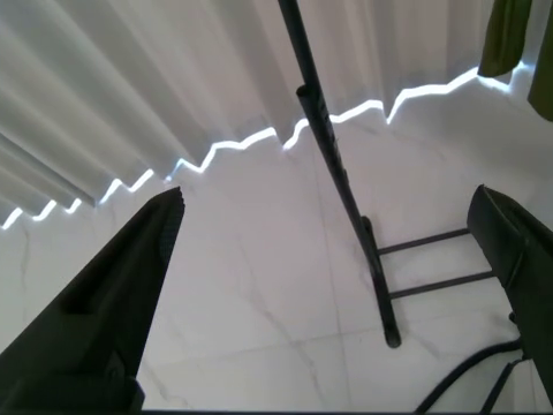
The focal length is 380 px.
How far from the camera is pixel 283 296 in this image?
1212mm

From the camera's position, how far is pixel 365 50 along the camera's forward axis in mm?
1297

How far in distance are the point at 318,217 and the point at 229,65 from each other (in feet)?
2.024

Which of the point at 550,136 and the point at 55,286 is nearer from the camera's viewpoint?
the point at 550,136

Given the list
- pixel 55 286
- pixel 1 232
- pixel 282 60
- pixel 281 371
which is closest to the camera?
pixel 281 371

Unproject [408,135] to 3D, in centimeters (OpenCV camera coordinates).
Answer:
(49.2, -26.7, 137.0)

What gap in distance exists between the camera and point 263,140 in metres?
1.601

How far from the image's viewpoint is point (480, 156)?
122.8 cm

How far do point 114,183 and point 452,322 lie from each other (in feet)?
4.847

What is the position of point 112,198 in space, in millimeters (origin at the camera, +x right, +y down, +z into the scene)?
(-741, -38, 1731)

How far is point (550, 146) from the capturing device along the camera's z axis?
1.157 meters

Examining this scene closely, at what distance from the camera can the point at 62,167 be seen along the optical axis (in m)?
1.581

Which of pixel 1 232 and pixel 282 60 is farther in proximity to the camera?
pixel 1 232

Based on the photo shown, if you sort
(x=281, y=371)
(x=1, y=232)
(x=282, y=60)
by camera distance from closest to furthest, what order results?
(x=281, y=371) < (x=282, y=60) < (x=1, y=232)

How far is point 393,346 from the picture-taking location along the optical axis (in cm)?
101.3

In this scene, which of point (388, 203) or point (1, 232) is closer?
point (388, 203)

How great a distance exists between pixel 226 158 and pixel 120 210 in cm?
52.5

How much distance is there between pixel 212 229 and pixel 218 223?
0.034m

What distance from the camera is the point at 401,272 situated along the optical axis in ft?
3.672

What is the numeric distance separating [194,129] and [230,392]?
0.995m

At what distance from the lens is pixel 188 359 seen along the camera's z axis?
1.208 m

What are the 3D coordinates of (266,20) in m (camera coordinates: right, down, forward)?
(-0.030, -0.603, 1.208)

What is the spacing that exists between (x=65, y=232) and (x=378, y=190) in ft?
4.554
